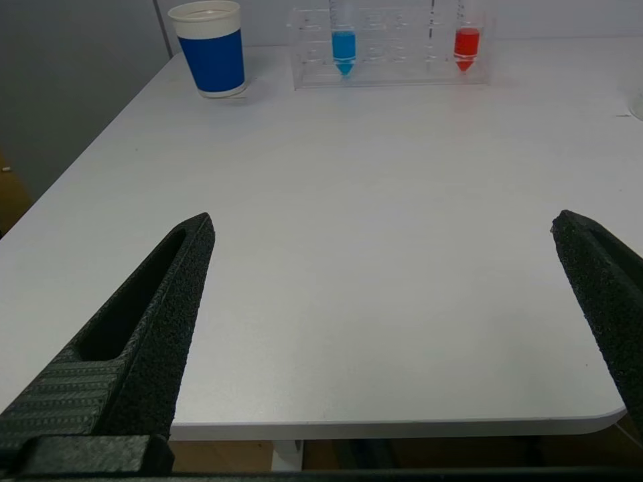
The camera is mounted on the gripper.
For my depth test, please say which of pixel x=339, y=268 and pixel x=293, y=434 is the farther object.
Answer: Pixel x=339, y=268
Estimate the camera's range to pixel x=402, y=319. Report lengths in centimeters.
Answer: 26.7 cm
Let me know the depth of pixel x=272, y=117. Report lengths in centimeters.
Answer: 49.1 cm
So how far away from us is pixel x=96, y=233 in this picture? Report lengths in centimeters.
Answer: 35.8 cm
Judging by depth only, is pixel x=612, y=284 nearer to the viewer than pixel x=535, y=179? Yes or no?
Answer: Yes
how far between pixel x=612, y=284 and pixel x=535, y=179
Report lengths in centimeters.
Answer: 30.7 cm
